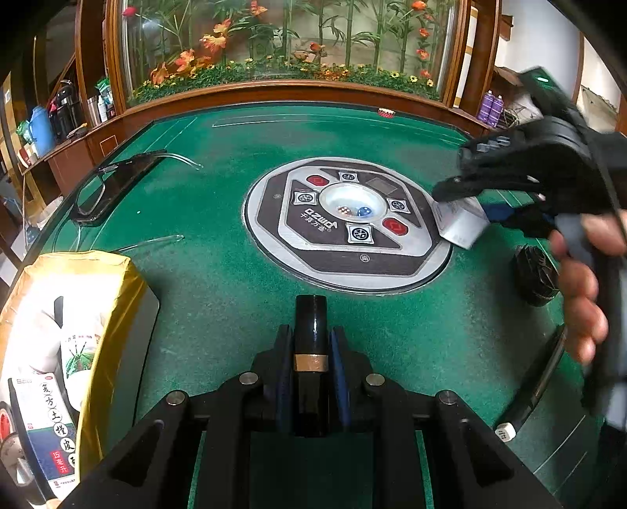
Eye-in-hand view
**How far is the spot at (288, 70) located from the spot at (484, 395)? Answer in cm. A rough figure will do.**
It comes to 129 centimetres.

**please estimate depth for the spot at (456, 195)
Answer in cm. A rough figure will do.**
The camera is 16 centimetres from the spot at (456, 195).

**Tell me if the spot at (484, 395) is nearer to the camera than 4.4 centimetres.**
no

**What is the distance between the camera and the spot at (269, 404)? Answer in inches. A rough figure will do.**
3 inches or so.

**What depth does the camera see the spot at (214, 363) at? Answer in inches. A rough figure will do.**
5 inches from the camera.

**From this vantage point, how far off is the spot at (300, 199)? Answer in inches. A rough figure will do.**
About 8 inches.

